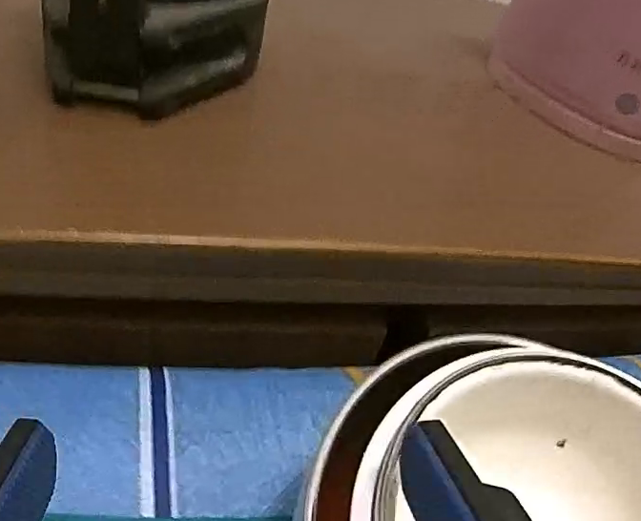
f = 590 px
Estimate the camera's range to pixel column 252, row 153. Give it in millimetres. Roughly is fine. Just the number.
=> 239
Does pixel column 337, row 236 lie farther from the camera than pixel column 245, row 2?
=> no
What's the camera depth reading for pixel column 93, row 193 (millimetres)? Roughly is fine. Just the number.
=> 198
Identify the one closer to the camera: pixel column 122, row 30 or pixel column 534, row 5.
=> pixel column 122, row 30
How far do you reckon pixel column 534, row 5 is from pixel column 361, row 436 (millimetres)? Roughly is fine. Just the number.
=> 307
